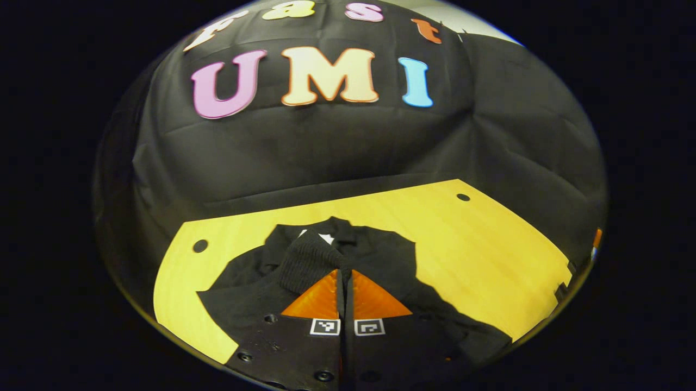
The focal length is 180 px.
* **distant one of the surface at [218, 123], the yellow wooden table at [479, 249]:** the surface at [218, 123]
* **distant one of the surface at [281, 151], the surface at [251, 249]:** the surface at [281, 151]
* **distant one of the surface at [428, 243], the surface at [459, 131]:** the surface at [459, 131]
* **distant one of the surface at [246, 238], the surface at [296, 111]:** the surface at [296, 111]
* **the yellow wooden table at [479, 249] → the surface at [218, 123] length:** 837 mm
